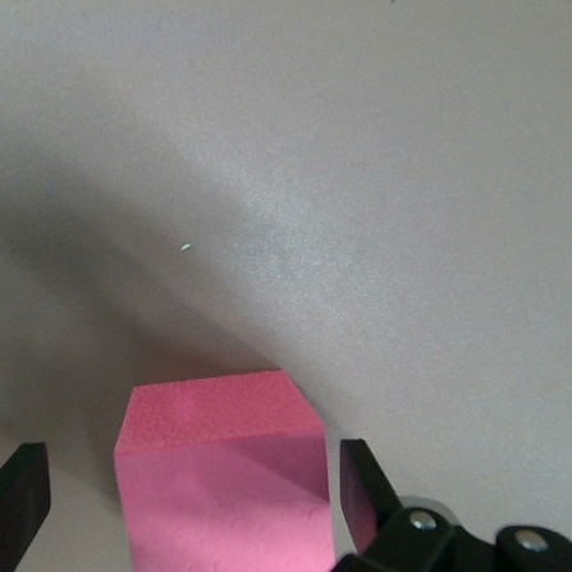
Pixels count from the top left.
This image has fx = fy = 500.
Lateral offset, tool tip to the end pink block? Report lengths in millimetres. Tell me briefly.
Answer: Estimate: 8 mm right.
